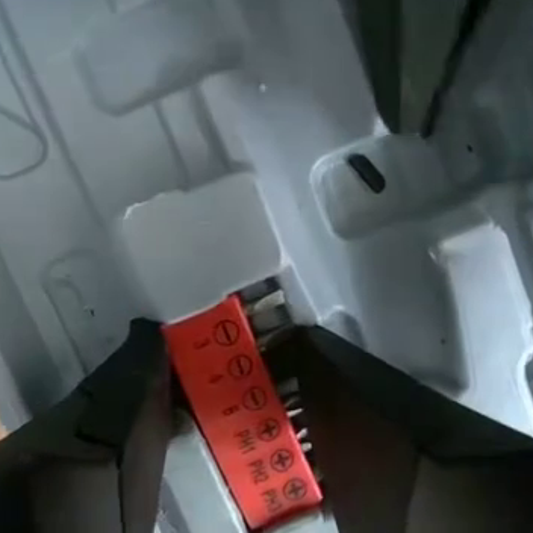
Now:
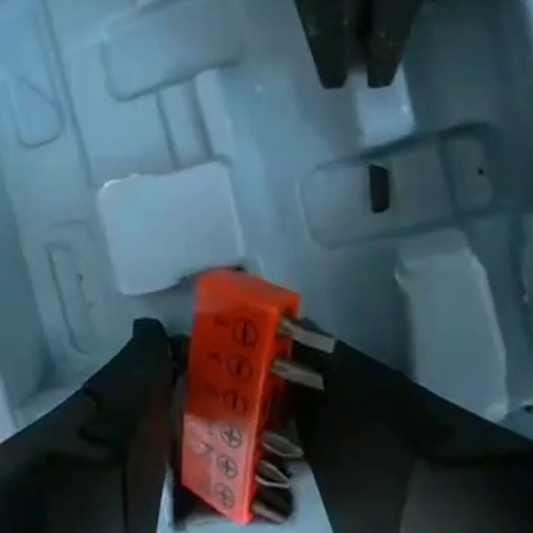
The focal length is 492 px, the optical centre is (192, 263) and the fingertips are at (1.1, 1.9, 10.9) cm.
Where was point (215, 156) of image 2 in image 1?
[235, 164]
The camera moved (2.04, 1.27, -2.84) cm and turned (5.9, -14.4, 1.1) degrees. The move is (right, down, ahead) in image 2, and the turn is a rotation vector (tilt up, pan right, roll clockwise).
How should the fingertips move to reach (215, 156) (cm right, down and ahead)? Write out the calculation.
Same point in image 1: (235, 164)
Lens distortion: small
Corrected for the turn = (235, 164) rotated by (-5.9, 14.4, -1.1) degrees = (362, 210)
Disparity in x = 362 - 215 = 147 px
Pixels from centre = 362 - 192 = 170 px
Depth = (focal length * move right - pixels from centre * move ahead) / disparity = (492 * 2.04 - 170 * (-2.84)) / 147 = (1003.68 - (-482.8)) / 147 = 1486.48 / 147 = 10.1 cm
Right of the camera = (x - centre x) * depth / focal length = (215 - 192) * 10.1 / 492 = 0.5 cm
Down from the camera = (y - centre y) * depth / focal length = (156 - 263) * 10.1 / 492 = -2.2 cm
From the fingertips = (right, down, depth) - fingertips = (0.5, -2.2, 10.1) - (1.1, 1.9, 10.9) = (-0.6, -4.1, -0.8) cm
Would closing now pinch that exact spot? no
